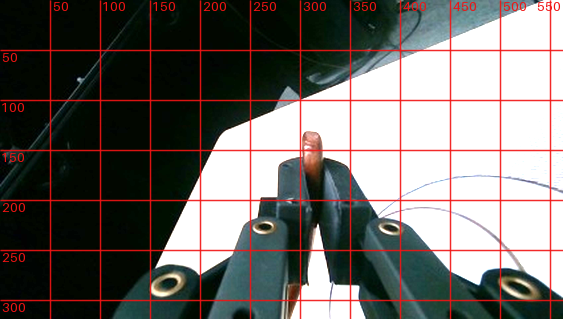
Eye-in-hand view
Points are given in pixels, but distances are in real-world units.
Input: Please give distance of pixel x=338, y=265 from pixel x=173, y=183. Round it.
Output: around 129 centimetres
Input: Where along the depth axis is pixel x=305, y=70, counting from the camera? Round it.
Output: around 162 centimetres
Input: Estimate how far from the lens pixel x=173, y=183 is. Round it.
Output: around 127 centimetres
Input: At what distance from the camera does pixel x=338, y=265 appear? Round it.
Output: around 8 centimetres
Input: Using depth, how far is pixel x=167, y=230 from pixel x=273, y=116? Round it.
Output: around 89 centimetres
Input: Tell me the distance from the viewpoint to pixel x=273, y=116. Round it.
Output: around 60 centimetres
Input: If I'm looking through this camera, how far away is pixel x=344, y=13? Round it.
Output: around 137 centimetres
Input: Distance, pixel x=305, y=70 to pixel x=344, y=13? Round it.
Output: around 36 centimetres
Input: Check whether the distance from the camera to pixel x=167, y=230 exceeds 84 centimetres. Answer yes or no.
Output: yes
